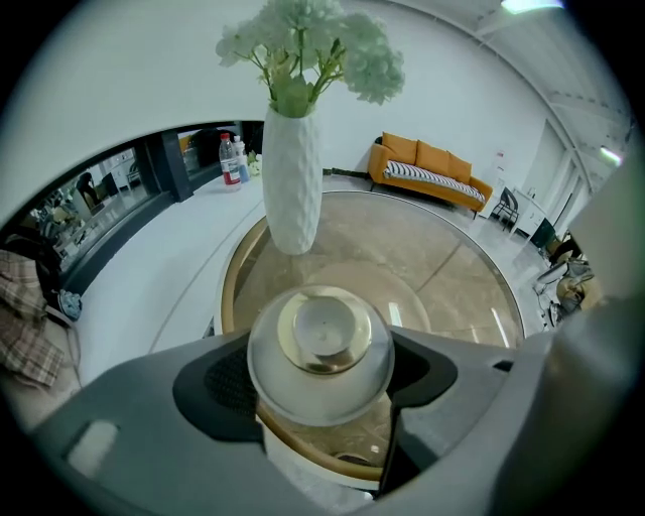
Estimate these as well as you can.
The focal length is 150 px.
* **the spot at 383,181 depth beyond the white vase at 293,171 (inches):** 57.0
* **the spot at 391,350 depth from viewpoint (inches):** 3.2
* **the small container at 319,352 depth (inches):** 2.8
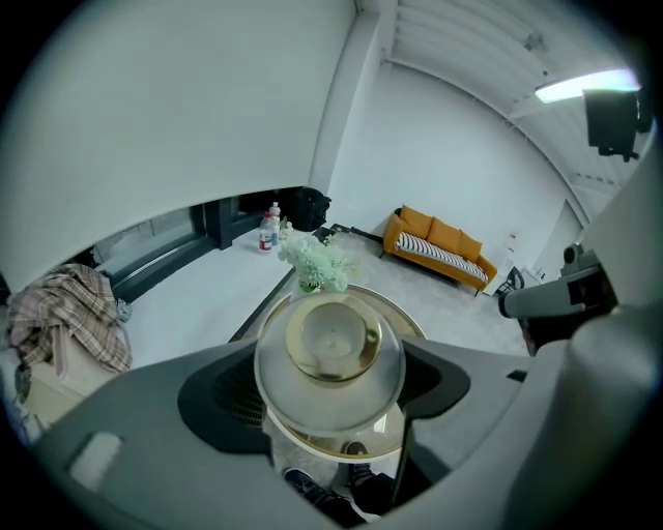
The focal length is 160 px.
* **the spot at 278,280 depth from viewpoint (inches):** 40.0
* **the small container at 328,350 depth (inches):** 2.9
